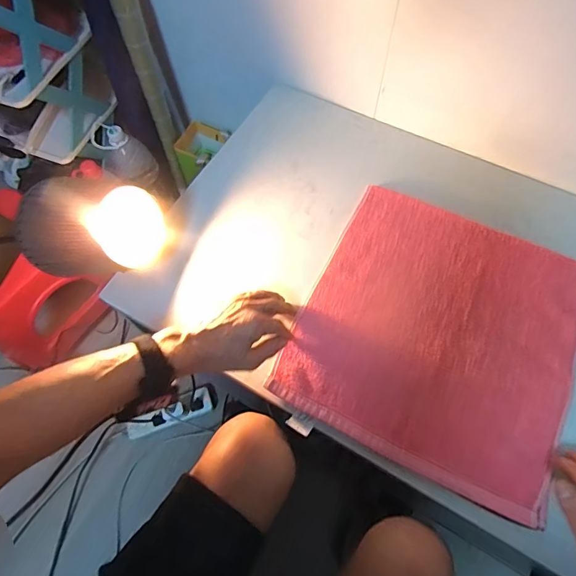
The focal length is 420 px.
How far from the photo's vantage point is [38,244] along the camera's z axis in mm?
549

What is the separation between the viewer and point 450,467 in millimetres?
485

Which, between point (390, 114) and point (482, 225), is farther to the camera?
point (390, 114)

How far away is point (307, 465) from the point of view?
740 millimetres

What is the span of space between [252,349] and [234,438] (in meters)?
0.104

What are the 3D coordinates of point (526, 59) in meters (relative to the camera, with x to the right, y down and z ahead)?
(0.315, -0.302, 0.527)

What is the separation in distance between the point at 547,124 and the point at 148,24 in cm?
70.3

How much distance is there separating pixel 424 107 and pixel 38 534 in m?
1.041

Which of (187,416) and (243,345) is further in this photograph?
(187,416)

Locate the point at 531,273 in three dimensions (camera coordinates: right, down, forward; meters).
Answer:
(0.336, -0.021, 0.575)

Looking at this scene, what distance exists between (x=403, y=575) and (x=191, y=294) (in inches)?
15.65

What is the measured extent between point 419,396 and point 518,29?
1.576 ft

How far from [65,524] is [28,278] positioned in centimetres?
47.9

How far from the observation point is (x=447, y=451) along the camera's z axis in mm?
493

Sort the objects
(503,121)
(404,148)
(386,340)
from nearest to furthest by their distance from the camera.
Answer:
1. (386,340)
2. (503,121)
3. (404,148)

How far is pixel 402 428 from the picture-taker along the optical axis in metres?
0.507

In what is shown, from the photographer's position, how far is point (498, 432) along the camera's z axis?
49.7 cm

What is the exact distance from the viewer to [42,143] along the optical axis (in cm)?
83.4

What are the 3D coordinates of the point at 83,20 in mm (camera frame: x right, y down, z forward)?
(-373, -489, 723)

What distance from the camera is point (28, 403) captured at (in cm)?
34.5

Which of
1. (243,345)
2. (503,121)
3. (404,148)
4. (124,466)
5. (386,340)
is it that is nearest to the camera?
(243,345)

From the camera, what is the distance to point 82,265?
58.3cm

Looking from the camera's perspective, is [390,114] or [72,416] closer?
[72,416]
